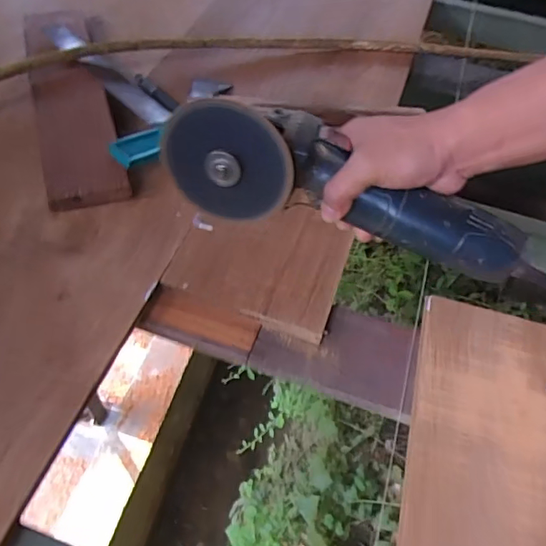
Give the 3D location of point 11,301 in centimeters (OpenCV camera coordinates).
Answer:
(-24.6, 2.7, 47.3)

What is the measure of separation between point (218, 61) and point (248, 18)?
22.3cm

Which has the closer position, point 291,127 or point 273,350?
point 291,127

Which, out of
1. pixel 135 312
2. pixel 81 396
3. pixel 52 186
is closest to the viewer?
pixel 81 396

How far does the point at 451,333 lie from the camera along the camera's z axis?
49.5cm

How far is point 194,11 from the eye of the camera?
0.842m

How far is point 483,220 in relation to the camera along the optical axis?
0.401 meters

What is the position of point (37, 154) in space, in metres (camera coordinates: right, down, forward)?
(-0.268, -0.135, 0.571)

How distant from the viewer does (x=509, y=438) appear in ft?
1.432

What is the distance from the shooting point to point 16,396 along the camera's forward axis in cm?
42.4

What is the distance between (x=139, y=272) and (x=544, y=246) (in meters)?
0.477

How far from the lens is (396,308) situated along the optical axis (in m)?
1.632

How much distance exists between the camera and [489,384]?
46.4cm

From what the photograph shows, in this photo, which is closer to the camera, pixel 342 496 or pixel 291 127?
pixel 291 127

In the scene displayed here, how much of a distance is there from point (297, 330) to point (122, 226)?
0.723 feet

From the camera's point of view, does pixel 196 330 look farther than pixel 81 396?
Yes

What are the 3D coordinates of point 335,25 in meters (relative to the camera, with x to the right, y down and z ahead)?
(0.115, -0.451, 0.911)

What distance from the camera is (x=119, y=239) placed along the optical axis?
53.2 centimetres

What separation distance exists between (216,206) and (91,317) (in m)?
0.171

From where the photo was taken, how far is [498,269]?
0.396 m

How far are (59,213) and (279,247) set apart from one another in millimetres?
239

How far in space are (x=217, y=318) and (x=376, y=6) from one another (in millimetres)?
743

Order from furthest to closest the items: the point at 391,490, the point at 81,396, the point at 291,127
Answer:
1. the point at 391,490
2. the point at 81,396
3. the point at 291,127
